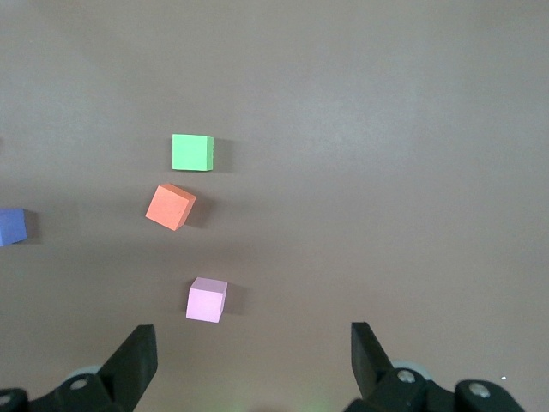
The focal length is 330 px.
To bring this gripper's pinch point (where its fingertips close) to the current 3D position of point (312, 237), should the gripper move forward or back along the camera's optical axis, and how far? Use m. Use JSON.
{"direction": "forward", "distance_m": 0.489}

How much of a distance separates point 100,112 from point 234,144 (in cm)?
25.9

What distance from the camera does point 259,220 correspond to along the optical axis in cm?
64.9

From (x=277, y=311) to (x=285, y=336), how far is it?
0.06m

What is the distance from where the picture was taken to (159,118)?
0.62 meters

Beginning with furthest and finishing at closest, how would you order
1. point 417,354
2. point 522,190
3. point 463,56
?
point 417,354 → point 522,190 → point 463,56

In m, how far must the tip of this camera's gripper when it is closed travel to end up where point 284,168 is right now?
0.49

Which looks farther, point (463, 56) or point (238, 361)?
point (238, 361)

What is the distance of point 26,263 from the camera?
67.4cm

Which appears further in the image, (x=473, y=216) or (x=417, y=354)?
(x=417, y=354)

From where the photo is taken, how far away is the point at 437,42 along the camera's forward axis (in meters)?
0.59

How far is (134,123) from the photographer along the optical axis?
622 mm

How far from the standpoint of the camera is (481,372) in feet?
2.28

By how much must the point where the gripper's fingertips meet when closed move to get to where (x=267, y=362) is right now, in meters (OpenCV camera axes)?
(-0.009, 0.270, 0.538)

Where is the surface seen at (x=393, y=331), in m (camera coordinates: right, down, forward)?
(0.241, 0.257, 0.683)

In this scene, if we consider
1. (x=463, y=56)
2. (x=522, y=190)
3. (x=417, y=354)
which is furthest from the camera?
(x=417, y=354)

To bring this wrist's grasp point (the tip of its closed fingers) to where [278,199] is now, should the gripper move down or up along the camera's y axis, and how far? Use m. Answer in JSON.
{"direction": "up", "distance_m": 0.075}

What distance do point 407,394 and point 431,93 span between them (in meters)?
0.62

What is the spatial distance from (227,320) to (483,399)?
25.29 inches

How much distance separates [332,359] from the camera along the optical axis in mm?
697

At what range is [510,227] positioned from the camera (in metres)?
0.64

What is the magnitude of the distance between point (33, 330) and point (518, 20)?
111.7cm

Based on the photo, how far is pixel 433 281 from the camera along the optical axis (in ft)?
2.17

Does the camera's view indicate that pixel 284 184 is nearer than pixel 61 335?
Yes

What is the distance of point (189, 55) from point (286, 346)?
60.2cm

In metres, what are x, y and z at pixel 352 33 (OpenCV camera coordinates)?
(0.134, -0.310, 0.586)

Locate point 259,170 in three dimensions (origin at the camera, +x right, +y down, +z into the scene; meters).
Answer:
(-0.033, -0.070, 0.633)
